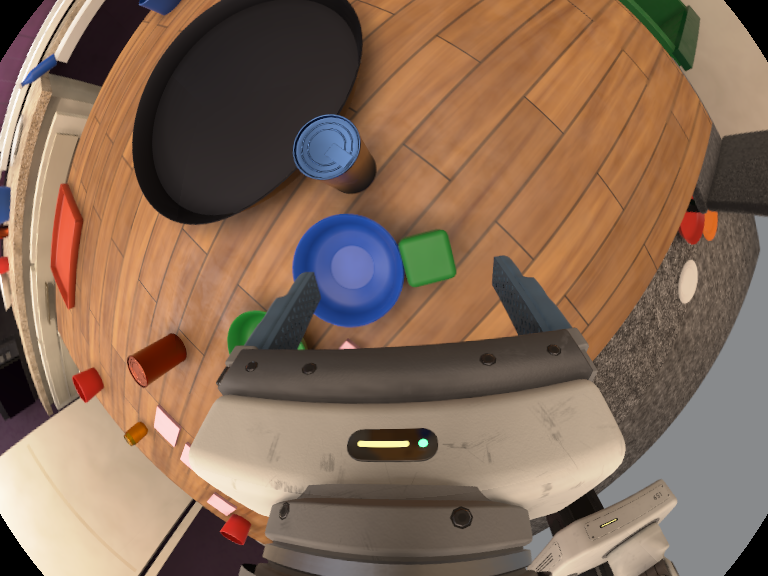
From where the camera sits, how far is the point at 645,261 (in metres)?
0.31

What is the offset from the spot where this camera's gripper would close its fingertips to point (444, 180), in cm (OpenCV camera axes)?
(6.7, -13.4, 16.2)

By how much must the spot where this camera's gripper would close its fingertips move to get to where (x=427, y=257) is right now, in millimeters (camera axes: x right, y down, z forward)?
(36, -27, 130)

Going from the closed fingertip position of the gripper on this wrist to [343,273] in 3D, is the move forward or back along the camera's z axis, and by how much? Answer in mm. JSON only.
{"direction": "forward", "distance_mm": 196}

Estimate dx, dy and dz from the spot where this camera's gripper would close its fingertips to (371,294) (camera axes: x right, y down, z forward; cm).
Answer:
(-2.9, 1.5, 19.3)

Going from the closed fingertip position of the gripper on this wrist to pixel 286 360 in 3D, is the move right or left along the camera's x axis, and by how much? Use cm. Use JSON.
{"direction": "left", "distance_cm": 4.2}

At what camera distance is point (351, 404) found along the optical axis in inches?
2.45

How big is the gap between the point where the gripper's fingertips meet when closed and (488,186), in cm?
23.9

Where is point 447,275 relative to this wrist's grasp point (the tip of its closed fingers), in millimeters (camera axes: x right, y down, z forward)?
(59, -8, 133)

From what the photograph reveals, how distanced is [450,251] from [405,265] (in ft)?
0.17

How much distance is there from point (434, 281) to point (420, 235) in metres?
0.05

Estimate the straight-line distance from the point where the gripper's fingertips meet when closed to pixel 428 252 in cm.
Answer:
13.8

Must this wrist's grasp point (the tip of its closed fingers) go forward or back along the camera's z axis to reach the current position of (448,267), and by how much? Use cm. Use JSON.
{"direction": "forward", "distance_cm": 13.0}

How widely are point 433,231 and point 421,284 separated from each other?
0.06m

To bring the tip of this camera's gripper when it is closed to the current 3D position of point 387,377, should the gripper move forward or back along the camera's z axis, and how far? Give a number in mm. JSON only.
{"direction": "back", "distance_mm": 96}

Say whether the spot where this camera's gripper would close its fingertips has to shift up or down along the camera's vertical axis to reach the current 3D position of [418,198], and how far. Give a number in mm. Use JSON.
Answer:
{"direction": "up", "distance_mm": 110}

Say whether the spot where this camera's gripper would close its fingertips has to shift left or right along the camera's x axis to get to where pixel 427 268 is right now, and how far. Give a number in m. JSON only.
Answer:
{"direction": "right", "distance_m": 0.036}

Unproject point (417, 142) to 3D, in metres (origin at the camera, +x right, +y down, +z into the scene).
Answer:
(0.044, -0.192, 0.316)

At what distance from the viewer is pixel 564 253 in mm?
329

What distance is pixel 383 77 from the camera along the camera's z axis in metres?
0.30
